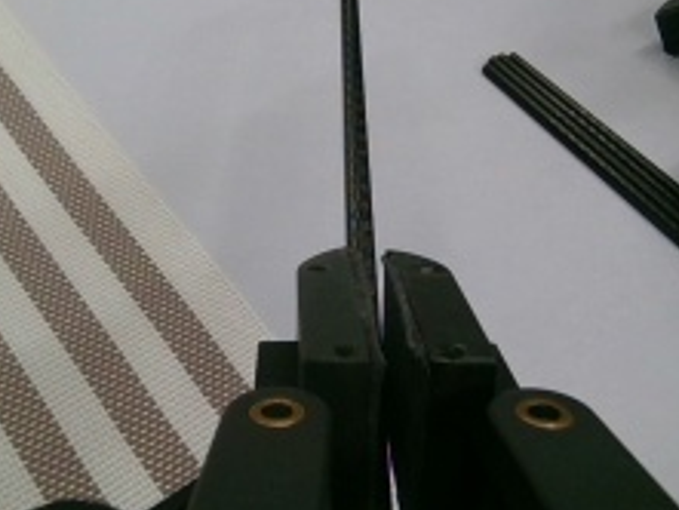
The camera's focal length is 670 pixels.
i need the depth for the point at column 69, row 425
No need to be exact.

6in

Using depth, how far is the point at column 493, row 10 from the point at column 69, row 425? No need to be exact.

9in

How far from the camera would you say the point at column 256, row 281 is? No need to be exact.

8in

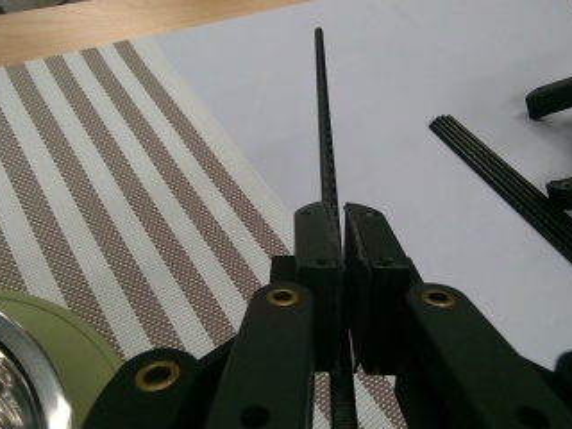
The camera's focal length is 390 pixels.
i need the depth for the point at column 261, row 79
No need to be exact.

11in

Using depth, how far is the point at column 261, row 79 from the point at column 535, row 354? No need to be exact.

9in

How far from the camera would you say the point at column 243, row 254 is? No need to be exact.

8in

